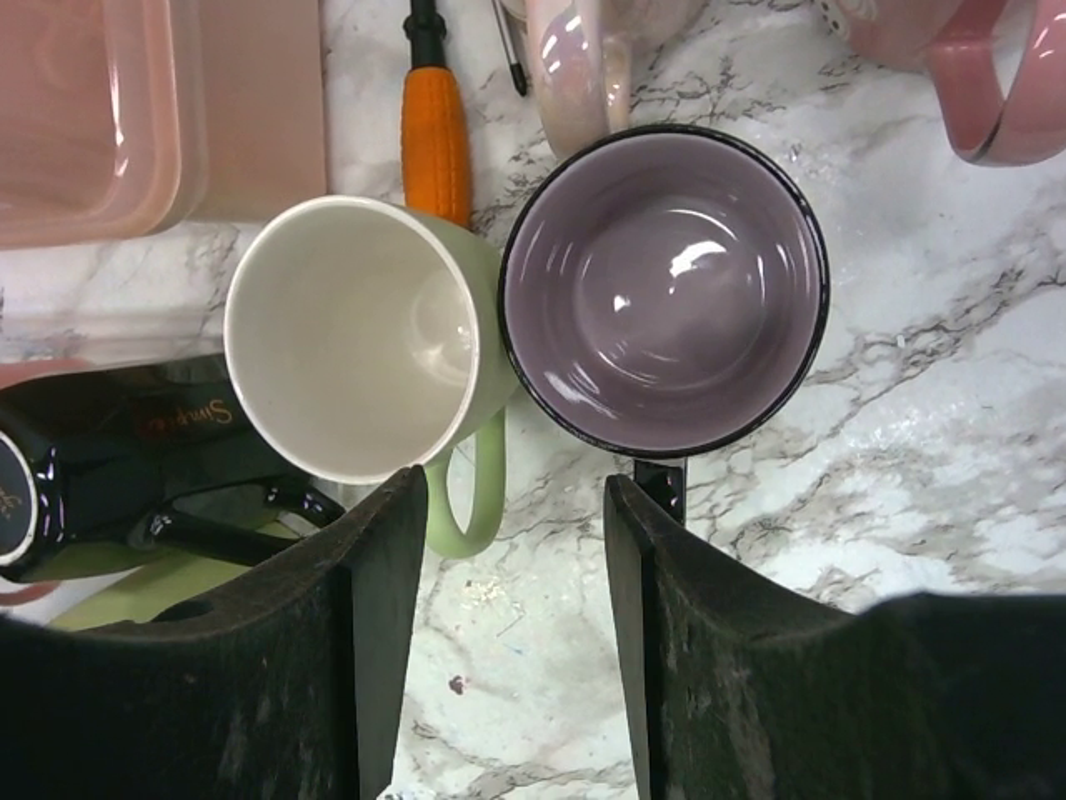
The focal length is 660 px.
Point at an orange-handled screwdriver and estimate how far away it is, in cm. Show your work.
Location: (435, 149)
Endpoints: (403, 116), (464, 112)
Apparent size = √((464 - 403)² + (116 - 112)²) = 61 px
True size ≈ 2.4 cm
Depth = focal length × true size / apparent size = 660 × 2.4 / 61 = 26.0 cm
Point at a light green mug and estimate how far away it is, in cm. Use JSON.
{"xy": [368, 359], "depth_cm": 24.2}
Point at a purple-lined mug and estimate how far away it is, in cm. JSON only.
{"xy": [663, 284], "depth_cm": 25.1}
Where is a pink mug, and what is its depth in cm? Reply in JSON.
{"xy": [941, 37], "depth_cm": 19.1}
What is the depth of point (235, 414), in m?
0.261
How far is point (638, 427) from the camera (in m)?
0.192
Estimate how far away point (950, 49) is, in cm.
19.1
